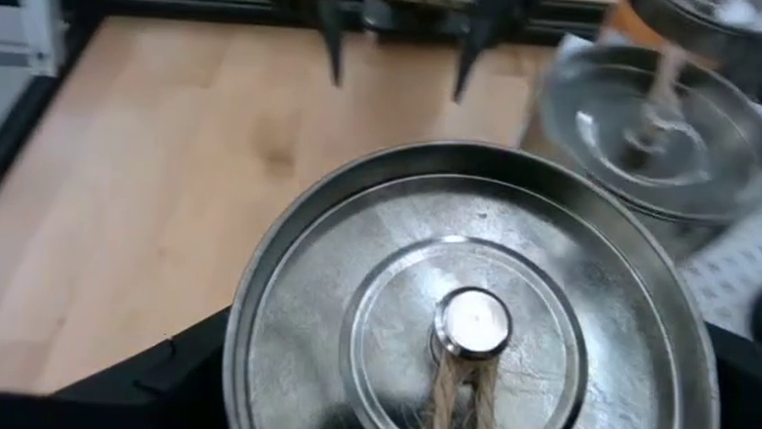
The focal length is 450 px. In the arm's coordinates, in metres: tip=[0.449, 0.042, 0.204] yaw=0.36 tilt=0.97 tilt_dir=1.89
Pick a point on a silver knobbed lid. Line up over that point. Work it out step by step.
Silver knobbed lid: pixel (472, 321)
Going straight down, the gripper lands at: (451, 304)
Gap right in the image ≈ -0.001 m
Gap up in the image ≈ -0.018 m
Image right, in the arm's axes = (cos(yaw), sin(yaw)) = (cos(0.36), sin(0.36)) = (0.936, 0.352)
Image up, in the arm's axes = (-sin(yaw), cos(yaw)) = (-0.352, 0.936)
Move = gap right × image right + gap up × image up = -0.001 × (0.936, 0.352) + (-0.018) × (-0.352, 0.936) = (0.005, -0.017) m
Target = tip + move = (0.449, 0.042) + (0.005, -0.017) = (0.454, 0.025) m
Distance to move = √(0.005² + (-0.017)²) = 0.018 m
Lined up already (within 0.02 m)? 0.018 < 0.02, so yes
